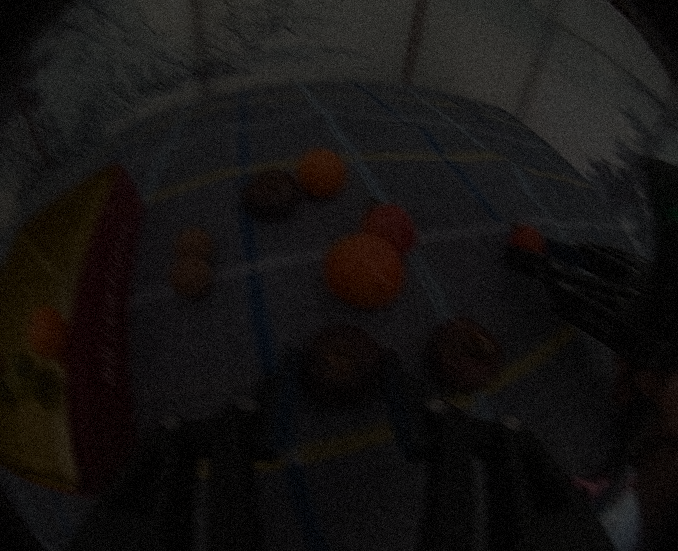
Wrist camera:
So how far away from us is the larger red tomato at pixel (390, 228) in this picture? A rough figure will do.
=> 14 centimetres
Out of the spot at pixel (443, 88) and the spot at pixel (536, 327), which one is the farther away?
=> the spot at pixel (443, 88)
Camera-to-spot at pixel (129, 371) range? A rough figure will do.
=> 11 centimetres
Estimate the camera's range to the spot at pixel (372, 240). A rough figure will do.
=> 13 centimetres
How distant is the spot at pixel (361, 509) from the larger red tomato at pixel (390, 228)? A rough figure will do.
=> 15 centimetres
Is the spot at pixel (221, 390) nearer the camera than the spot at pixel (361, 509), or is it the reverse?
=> the spot at pixel (361, 509)
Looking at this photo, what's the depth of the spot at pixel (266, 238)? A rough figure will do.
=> 17 centimetres
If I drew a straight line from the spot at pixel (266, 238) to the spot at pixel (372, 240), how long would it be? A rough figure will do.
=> 8 centimetres
